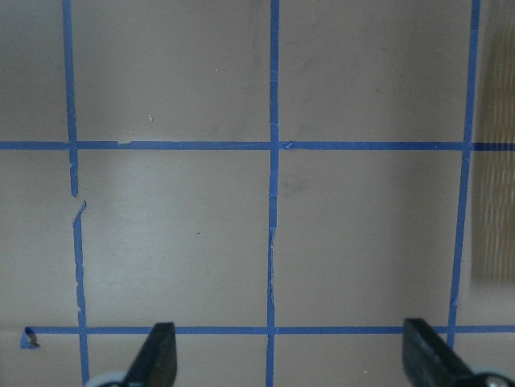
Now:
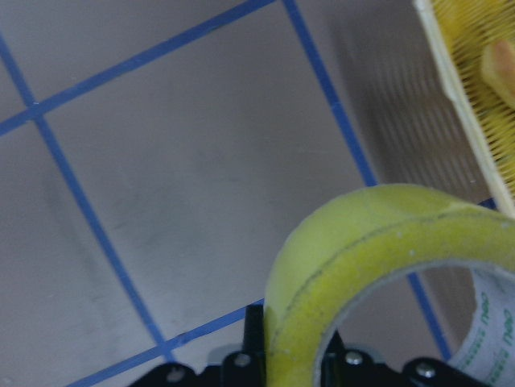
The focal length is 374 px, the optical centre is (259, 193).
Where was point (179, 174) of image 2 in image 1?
[349, 28]
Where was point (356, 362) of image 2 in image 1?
on the gripper
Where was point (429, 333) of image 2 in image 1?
[457, 220]
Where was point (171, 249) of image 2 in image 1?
[317, 78]
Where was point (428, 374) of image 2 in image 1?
on the gripper
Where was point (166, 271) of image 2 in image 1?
[306, 92]
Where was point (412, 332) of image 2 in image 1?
[446, 214]
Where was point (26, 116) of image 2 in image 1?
out of view
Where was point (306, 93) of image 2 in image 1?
[458, 15]
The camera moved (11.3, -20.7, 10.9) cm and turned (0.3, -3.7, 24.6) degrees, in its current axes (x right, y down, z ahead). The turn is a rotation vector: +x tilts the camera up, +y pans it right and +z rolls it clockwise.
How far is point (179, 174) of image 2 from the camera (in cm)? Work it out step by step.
Same point in image 1: (349, 28)
Lens distortion: small
Without the rotation = (349, 28) rotated by (-0.3, 3.7, -24.6) degrees = (296, 1)
Disparity in y = 1 - 174 = -173 px
Pixels from centre = 1 - 193 = -192 px
Depth = (focal length * move down - pixels from centre * move ahead) / disparity = (374 * (-20.7) - (-192) * 10.9) / (-173) = (-7741.8 - (-2092.8)) / (-173) = -5649 / (-173) = 32.7 cm
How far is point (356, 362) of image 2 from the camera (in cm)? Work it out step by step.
Same point in image 1: it moves with the camera, so can't triangulate
Depth: about 11.2 cm
